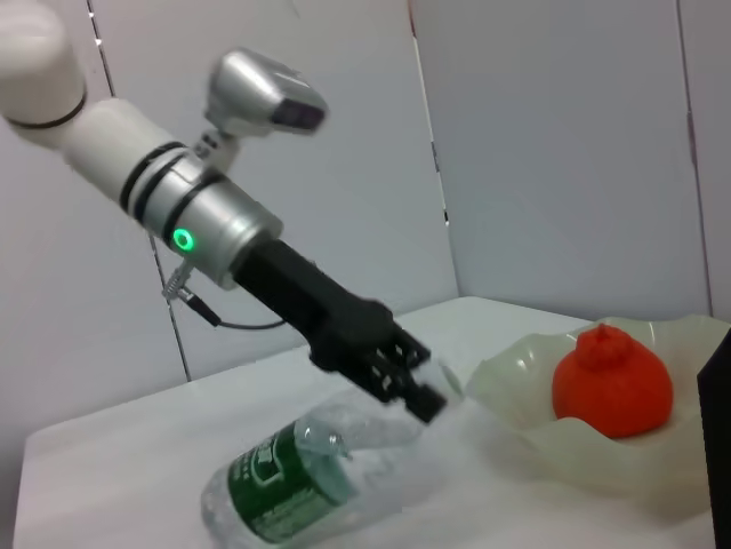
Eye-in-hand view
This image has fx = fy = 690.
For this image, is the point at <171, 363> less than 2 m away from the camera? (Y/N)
Y
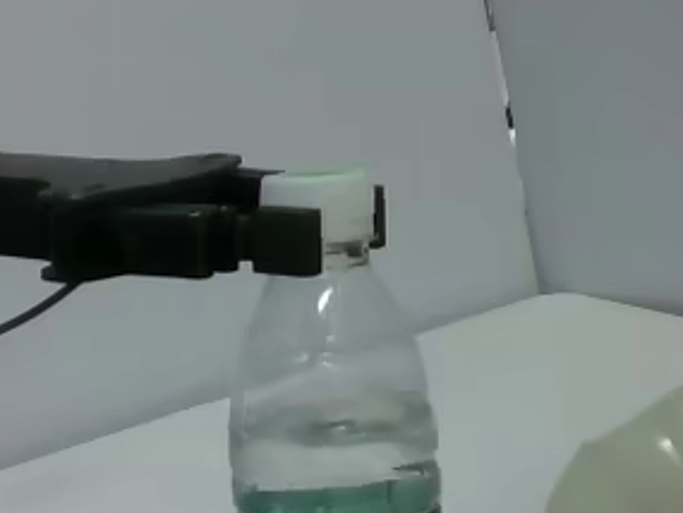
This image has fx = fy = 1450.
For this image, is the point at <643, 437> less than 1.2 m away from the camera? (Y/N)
Y
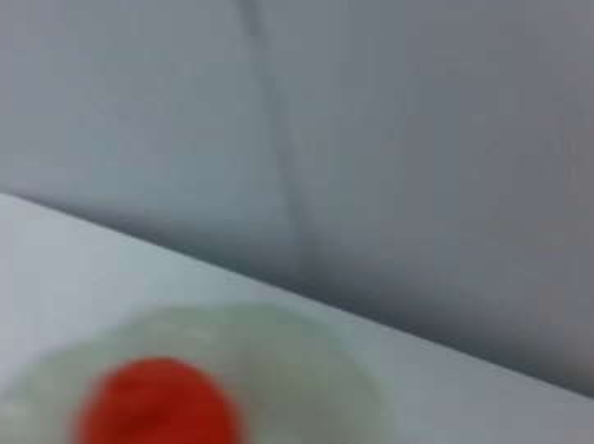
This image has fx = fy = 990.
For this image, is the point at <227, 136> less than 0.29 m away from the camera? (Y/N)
N
